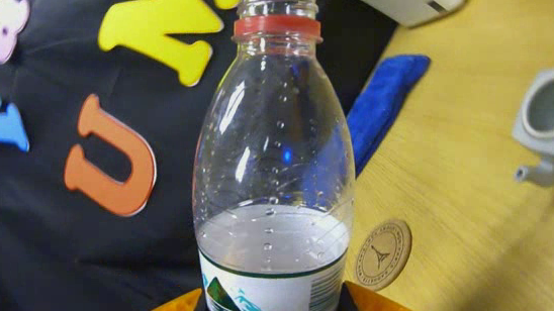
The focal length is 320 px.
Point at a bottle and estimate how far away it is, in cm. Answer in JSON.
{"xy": [274, 147], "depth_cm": 9.3}
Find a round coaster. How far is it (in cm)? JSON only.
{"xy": [386, 248], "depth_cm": 33.0}
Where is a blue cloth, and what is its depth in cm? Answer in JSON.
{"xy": [378, 105], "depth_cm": 50.2}
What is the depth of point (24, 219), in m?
0.78
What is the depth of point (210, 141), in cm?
10.0
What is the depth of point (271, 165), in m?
0.09
